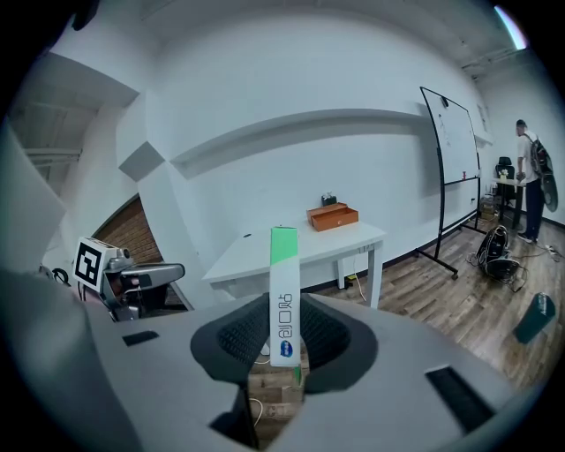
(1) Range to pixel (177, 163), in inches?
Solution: It's about 40.5in away.
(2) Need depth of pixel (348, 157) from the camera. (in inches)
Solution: 45.8in or so.
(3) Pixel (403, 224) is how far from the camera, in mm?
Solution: About 1376mm.
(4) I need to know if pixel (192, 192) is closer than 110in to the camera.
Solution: Yes
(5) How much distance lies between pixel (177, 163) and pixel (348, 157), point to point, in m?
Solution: Roughly 1.678m.
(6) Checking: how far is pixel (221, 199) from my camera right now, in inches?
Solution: 47.7in.
